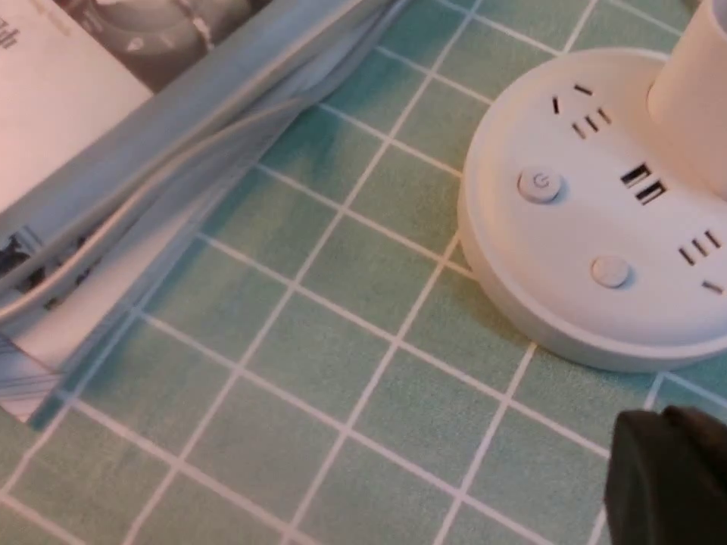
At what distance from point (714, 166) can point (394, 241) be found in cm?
12.1

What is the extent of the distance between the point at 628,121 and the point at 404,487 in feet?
0.531

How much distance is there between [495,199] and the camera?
0.252 meters

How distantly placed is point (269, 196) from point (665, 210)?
0.506 feet

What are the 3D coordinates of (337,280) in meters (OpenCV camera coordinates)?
(-0.010, 0.003, 0.272)

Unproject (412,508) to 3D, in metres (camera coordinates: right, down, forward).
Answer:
(0.017, 0.084, 0.242)

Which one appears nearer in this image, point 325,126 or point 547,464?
point 547,464

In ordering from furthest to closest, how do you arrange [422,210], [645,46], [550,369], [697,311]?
[645,46] > [422,210] > [550,369] > [697,311]

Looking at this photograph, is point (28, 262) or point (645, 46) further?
point (645, 46)

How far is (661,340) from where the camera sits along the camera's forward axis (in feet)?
0.767

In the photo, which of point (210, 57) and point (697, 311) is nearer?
point (697, 311)

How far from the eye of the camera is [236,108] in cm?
27.8

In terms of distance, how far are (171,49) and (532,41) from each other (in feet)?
0.515

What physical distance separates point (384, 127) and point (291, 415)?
0.128 m

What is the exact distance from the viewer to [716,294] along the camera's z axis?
0.778 ft

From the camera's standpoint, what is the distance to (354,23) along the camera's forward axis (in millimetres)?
297

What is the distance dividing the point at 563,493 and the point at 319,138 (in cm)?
17.1

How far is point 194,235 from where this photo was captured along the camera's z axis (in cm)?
27.9

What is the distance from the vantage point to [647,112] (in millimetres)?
262

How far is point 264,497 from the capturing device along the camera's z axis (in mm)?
245

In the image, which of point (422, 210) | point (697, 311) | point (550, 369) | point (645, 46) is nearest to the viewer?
point (697, 311)

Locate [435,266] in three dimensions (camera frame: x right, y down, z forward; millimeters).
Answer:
(29, -3, 273)

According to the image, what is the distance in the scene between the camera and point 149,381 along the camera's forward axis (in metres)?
0.260
